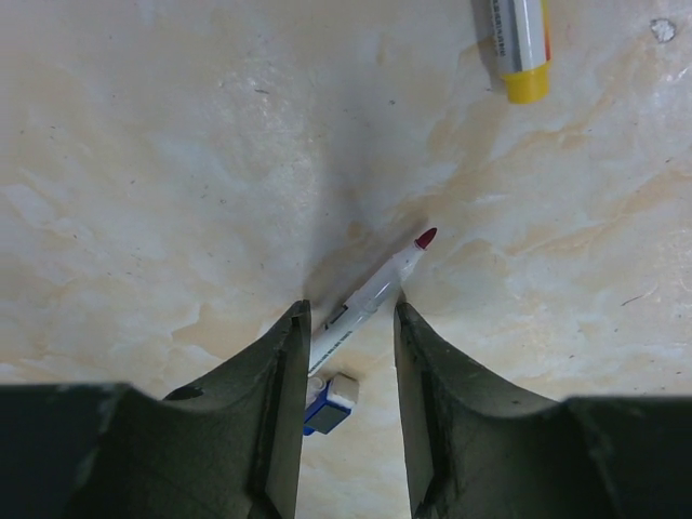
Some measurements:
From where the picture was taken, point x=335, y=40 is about 9.8 cm away.
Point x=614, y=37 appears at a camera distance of 9.0 cm.
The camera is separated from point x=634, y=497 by 3.0 cm.
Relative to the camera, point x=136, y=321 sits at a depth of 17.3 cm.
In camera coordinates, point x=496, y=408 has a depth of 6.6 cm.
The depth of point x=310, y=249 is 13.8 cm.
